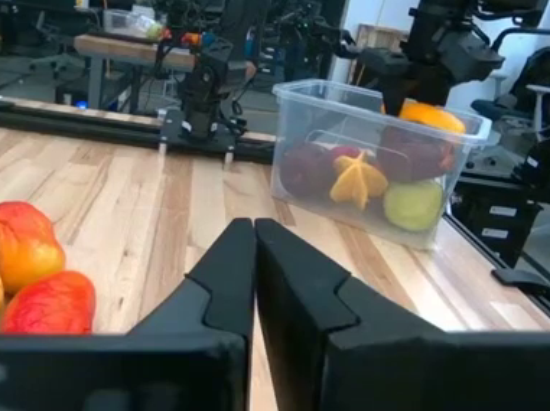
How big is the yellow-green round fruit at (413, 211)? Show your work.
Actual size ≈ 6.0 cm
Opposite edges: (413, 183), (413, 231)
Size in pixels = 231 − 183 = 48 px
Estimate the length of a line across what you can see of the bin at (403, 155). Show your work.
Actual size ≈ 21.7 cm
Opposite edges: (276, 142), (454, 183)
Size in pixels = √((454 − 276)² + (183 − 142)²) = 183 px
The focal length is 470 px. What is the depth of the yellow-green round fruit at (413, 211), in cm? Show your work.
Distance = focal length × actual size / size in pixels = 470 × 6.0 / 48 = 58.8 cm
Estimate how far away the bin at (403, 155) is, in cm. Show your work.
Distance = focal length × actual size / size in pixels = 470 × 21.7 / 183 = 55.7 cm
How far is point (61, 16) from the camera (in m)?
4.339
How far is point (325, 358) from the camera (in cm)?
6.1
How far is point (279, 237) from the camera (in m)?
0.093
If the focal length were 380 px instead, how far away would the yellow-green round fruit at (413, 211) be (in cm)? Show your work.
Distance = focal length × actual size / size in pixels = 380 × 6.0 / 48 = 47.5 cm
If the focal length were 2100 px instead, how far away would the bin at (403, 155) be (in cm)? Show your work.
Distance = focal length × actual size / size in pixels = 2100 × 21.7 / 183 = 249.0 cm
